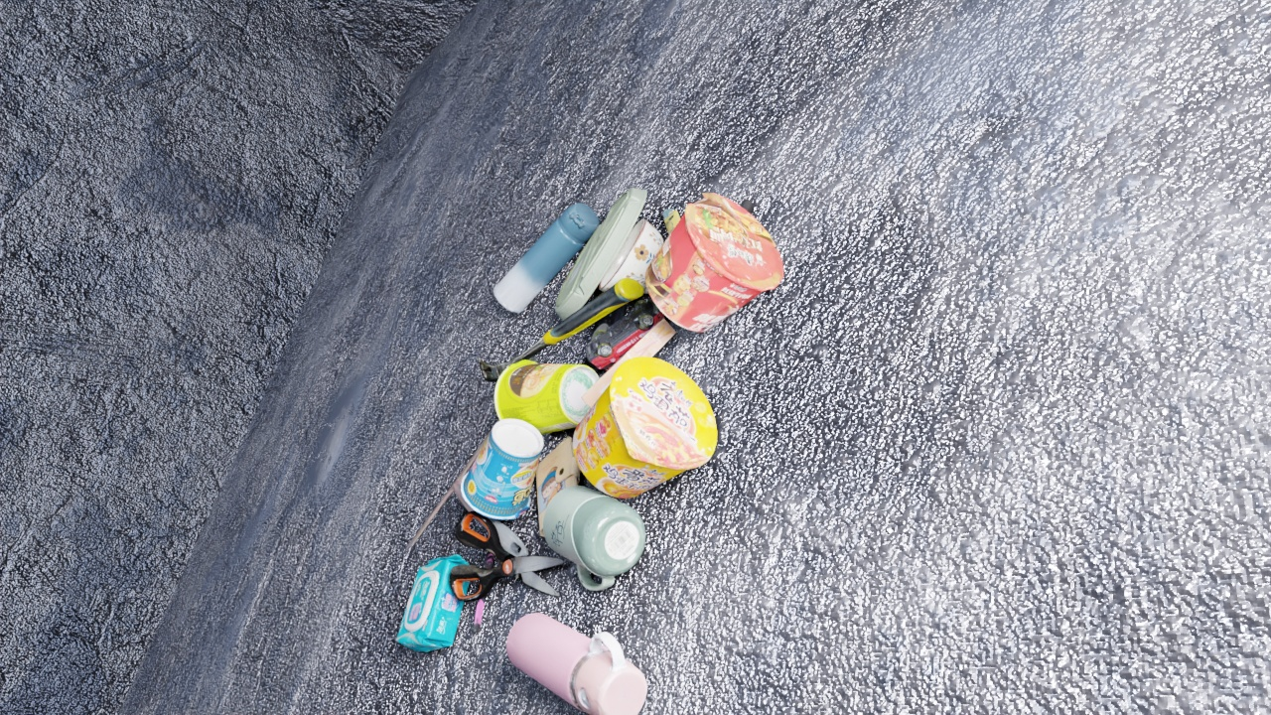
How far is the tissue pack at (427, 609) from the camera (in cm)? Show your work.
Edges: (451, 555), (421, 651)
Actual span: about 14.2 cm
Apparent span = sqrt((451 - 421)^2 + (651 - 555)^2) = 101 px
Focal length: about 910 px
Depth = focal length * actual span / apparent span = 910 * 14.2 / 101 = 127.9 cm
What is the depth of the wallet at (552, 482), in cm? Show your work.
Edges: (569, 437), (539, 530)
Actual span: about 12.7 cm
Apparent span = sqrt((569 - 539)^2 + (530 - 437)^2) = 98 px
Depth = focal length * actual span / apparent span = 910 * 12.7 / 98 = 117.9 cm
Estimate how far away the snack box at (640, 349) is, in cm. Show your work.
Edges: (586, 405), (670, 323)
Actual span: about 14.2 cm
Apparent span = sqrt((670 - 586)^2 + (405 - 323)^2) = 117 px
Depth = focal length * actual span / apparent span = 910 * 14.2 / 117 = 110.4 cm
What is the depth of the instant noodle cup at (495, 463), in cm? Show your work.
Edges: (512, 418), (488, 518)
Actual span: about 13.7 cm
Apparent span = sqrt((512 - 488)^2 + (518 - 418)^2) = 103 px
Depth = focal length * actual span / apparent span = 910 * 13.7 / 103 = 121.0 cm
